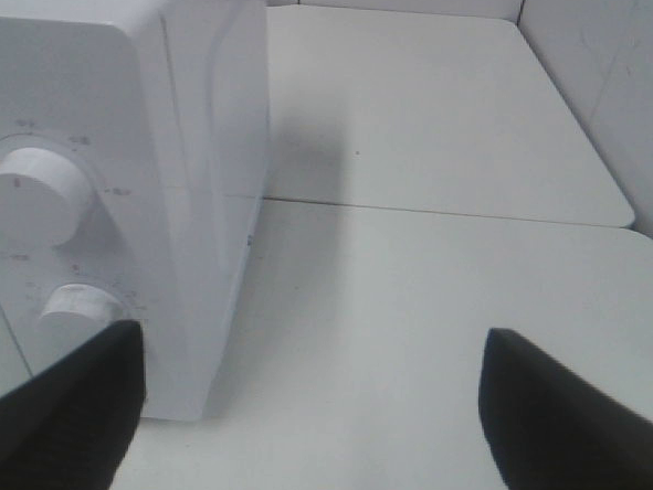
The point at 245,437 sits 0.341 meters from the camera.
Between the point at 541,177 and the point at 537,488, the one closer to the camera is the point at 537,488.
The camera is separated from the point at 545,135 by 0.661 meters.
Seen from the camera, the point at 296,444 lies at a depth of 0.339 meters.
